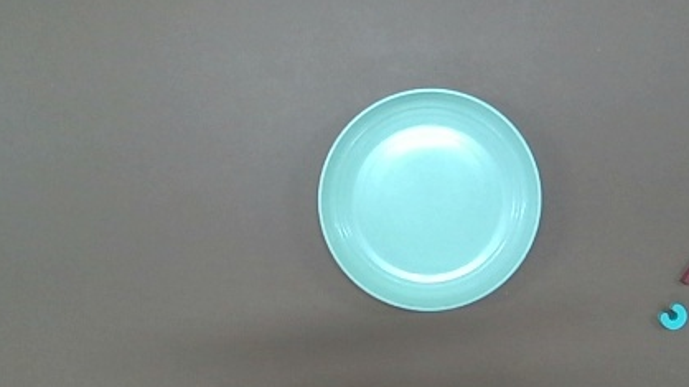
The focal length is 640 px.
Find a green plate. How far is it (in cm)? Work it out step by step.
Position in the image: (431, 186)
Endpoints: (318, 200), (539, 200)
Apparent size = 539 − 318 = 221 px
Physical size ≈ 19.6 cm
Depth = focal length × physical size ÷ apparent size = 640 × 19.6 ÷ 221 = 56.8 cm
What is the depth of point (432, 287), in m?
0.589
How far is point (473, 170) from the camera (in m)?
0.582
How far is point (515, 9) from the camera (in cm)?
57.7
